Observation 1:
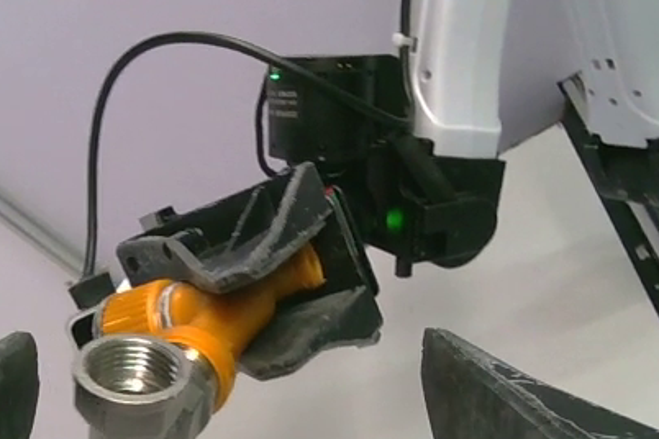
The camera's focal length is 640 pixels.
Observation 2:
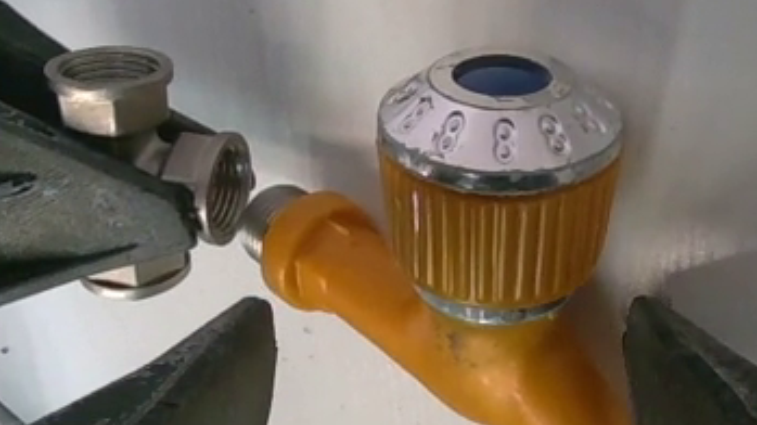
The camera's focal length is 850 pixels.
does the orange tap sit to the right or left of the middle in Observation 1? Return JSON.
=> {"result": "left"}
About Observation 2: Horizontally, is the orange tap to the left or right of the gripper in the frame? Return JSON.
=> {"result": "right"}
